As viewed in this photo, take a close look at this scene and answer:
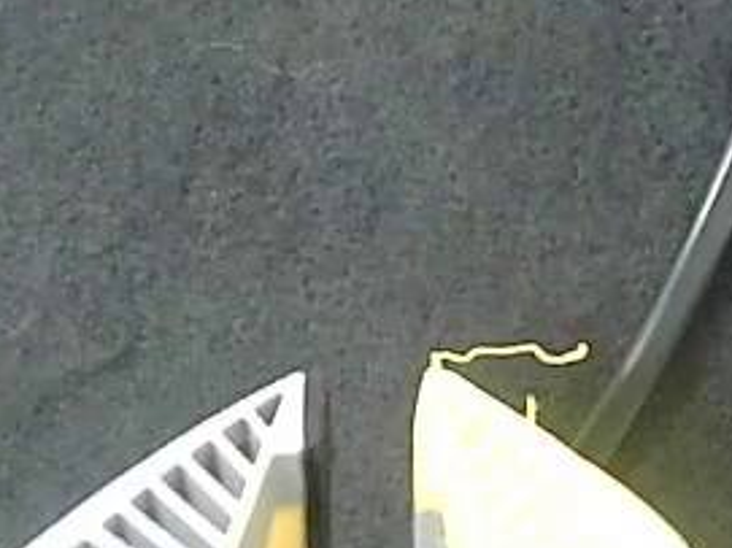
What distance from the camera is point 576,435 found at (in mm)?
144

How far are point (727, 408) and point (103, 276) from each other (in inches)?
3.16

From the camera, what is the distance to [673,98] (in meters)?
0.147

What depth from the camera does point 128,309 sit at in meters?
0.161

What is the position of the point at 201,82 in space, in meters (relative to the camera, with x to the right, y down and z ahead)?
(-0.022, -0.026, 0.164)

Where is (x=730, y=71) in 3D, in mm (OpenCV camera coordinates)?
(44, -24, 146)

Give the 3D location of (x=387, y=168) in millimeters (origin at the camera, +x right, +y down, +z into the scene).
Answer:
(3, -13, 155)

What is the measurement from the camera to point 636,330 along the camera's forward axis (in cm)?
14.4

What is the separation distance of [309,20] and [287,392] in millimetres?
59

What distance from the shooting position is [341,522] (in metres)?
0.150

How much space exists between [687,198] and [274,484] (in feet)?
0.205

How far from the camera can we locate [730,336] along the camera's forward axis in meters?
0.141

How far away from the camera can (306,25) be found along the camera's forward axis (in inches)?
6.34

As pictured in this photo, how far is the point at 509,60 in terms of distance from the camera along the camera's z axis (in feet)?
0.502

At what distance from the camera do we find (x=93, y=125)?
16.7 centimetres
